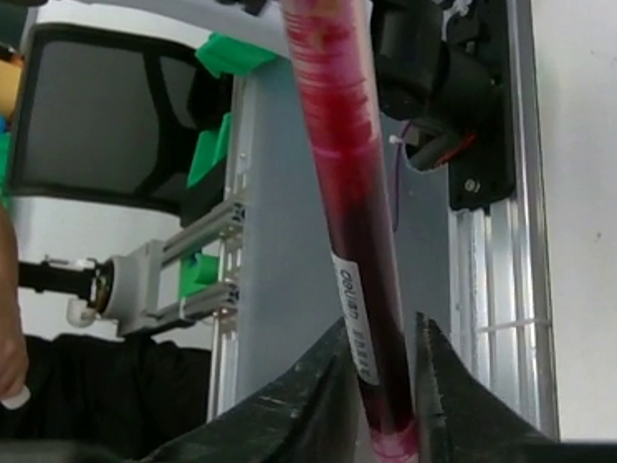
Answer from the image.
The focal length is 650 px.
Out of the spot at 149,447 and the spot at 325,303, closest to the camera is the spot at 325,303.
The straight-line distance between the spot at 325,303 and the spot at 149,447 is 50.3 centimeters.
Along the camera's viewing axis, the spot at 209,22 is 45.8 centimeters out.
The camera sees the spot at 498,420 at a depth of 8.4 centimeters.
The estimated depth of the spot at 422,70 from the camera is 47.8 centimeters.
